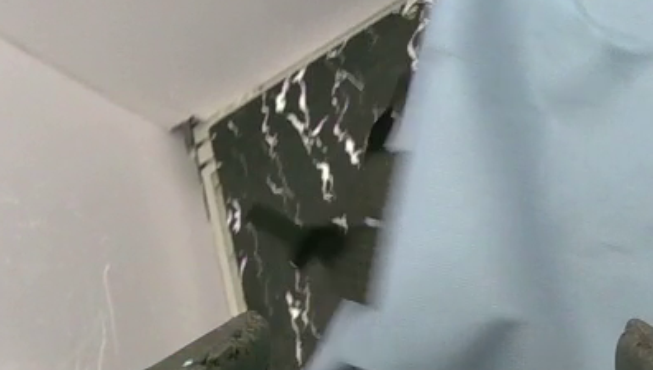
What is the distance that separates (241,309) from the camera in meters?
0.692

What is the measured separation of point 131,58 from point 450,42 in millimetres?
585

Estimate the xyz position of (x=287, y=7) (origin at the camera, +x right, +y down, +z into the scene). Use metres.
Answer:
(-0.034, -0.175, 0.741)

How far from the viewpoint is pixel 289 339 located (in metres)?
0.648

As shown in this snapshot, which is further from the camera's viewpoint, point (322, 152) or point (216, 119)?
point (216, 119)

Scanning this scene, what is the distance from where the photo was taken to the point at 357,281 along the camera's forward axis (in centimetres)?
62.4

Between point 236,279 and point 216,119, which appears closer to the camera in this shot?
point 236,279

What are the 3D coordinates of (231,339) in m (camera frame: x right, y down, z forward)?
(-0.016, 0.027, 0.127)

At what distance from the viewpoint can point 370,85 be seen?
0.708 m

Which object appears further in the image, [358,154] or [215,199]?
[215,199]

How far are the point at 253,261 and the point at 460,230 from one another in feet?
1.719

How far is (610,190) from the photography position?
0.655ft

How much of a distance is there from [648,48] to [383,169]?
0.449 metres

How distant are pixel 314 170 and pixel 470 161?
1.660ft

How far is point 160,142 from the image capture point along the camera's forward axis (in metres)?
0.826

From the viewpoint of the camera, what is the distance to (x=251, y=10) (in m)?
0.735

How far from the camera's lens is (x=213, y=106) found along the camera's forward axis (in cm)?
82.2
